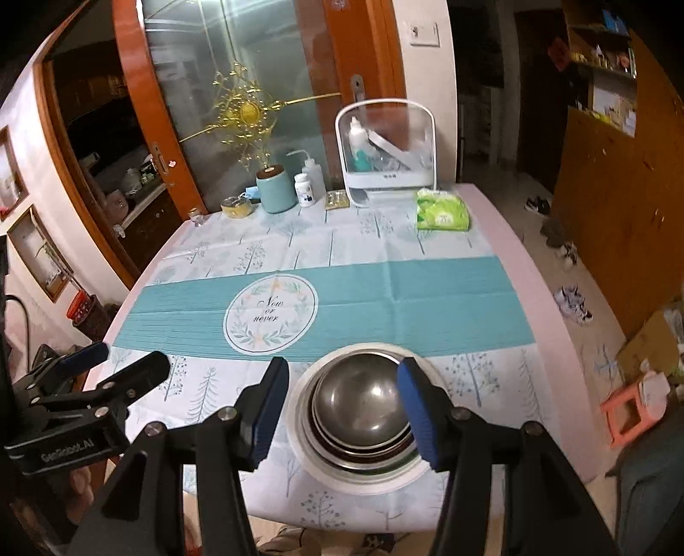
The distance of the white dish rack at (x=387, y=149) from the green tissue pack at (x=442, y=210) is about 20.2 centimeters.
The white plate at (x=364, y=480) has a depth from the camera of 26.6 centimeters.
As the crow flies, the white plate at (x=364, y=480) to the teal canister at (x=275, y=188) is 75.1 centimeters.
The teal canister at (x=275, y=188) is at a depth of 72.3 centimeters.
In camera coordinates, the green tissue pack at (x=442, y=210) has a depth of 56.9 centimeters.
The distance from pixel (x=162, y=288) to pixel (x=480, y=146) is 339.3 centimeters.
Measured point to point, pixel (x=378, y=218) and pixel (x=470, y=263) are 27.6 centimeters apart.
The camera depth at the white dish rack at (x=387, y=149) is 56.9 centimeters.
